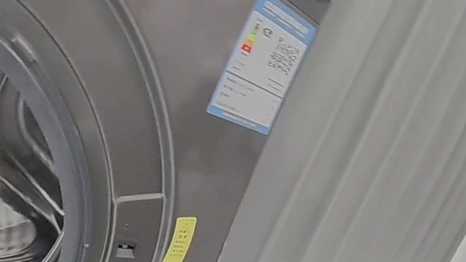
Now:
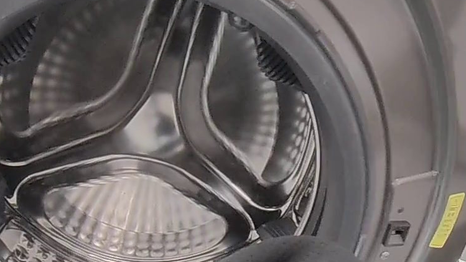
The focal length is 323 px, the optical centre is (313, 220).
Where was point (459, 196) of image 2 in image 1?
[190, 220]
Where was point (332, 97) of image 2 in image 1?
[46, 118]
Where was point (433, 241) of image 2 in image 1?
[166, 259]
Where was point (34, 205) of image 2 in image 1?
out of view
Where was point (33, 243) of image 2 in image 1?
out of view
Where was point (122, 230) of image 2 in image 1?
out of view
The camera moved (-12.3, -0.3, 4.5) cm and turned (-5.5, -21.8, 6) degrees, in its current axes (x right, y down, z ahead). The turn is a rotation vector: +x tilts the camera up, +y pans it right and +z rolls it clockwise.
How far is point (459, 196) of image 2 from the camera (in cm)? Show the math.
In image 1: (190, 220)
Lens distortion: too large to triangulate
Depth ≈ 26.1 cm
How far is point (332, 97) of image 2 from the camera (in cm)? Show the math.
In image 1: (46, 118)
Lens distortion: too large to triangulate
Depth ≈ 18.1 cm
